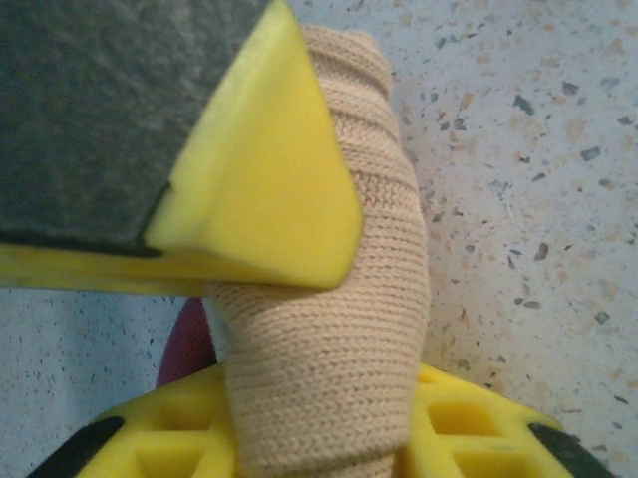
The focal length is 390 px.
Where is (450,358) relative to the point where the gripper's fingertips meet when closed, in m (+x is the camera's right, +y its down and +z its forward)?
(0.031, -0.005, 0.001)

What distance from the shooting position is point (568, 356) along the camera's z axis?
0.08 metres

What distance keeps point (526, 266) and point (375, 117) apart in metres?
0.05

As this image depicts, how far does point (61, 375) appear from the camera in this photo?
0.615 ft

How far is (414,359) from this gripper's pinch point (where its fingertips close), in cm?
3.6

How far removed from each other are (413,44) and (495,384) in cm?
8.9

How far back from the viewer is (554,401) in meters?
0.08

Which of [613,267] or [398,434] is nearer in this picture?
[398,434]

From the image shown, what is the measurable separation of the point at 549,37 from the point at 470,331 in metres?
0.07

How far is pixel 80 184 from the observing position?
32 mm

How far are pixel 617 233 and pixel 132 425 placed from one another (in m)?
0.10

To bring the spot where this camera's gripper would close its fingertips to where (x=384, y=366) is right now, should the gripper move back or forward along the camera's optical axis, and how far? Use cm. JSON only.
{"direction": "back", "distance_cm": 3.6}

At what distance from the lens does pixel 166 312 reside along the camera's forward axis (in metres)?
0.15

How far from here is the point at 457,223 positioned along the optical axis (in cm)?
9.5

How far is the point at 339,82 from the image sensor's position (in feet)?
0.21

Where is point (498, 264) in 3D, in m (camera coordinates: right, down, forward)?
(0.042, 0.006, 0.089)

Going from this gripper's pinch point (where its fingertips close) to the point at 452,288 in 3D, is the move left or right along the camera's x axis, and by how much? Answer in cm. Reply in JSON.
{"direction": "right", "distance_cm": 3.1}

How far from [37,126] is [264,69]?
0.92 inches

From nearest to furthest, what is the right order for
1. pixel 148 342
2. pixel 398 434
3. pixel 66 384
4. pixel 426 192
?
pixel 398 434 → pixel 426 192 → pixel 148 342 → pixel 66 384

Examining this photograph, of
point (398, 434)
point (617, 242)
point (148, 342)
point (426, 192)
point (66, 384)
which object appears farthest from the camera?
point (66, 384)

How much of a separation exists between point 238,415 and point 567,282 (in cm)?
7.2

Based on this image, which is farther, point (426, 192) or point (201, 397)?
point (426, 192)

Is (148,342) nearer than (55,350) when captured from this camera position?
Yes

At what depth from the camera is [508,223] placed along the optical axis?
8.9cm

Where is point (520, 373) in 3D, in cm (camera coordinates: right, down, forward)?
(4.5, 3.0, 8.6)

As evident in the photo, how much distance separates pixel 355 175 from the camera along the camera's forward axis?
0.205ft

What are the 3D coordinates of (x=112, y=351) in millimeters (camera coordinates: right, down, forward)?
(-90, 49, 167)
